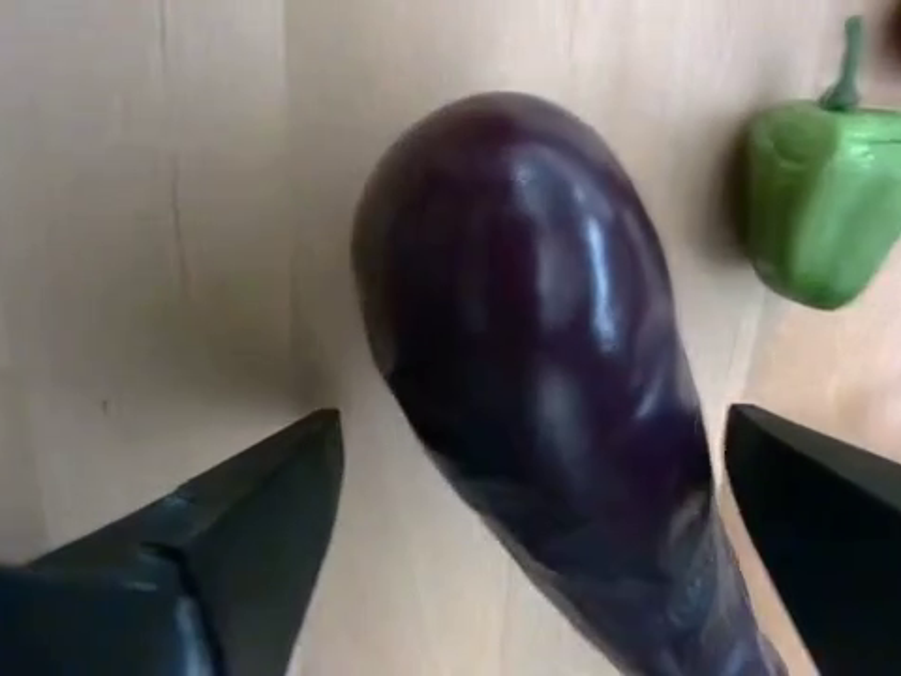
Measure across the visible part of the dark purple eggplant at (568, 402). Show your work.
Actual span ≈ 3.6 cm
Opposite edges: (424, 445), (687, 368)
Span in pixels = √((687 - 424)² + (445 - 368)²) = 274 px
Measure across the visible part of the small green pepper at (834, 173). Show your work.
Actual span ≈ 3.1 cm
Opposite edges: (770, 109), (899, 237)
Span in pixels = √((899 - 770)² + (237 - 109)²) = 182 px
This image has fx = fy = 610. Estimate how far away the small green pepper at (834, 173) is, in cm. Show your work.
Distance = focal length × actual span / span in pixels = 610 × 3.1 / 182 = 10.4 cm
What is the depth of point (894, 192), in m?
0.10
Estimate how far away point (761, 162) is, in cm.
10.8
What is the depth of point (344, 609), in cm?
13.3
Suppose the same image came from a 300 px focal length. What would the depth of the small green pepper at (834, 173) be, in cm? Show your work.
Distance = focal length × actual span / span in pixels = 300 × 3.1 / 182 = 5.1 cm
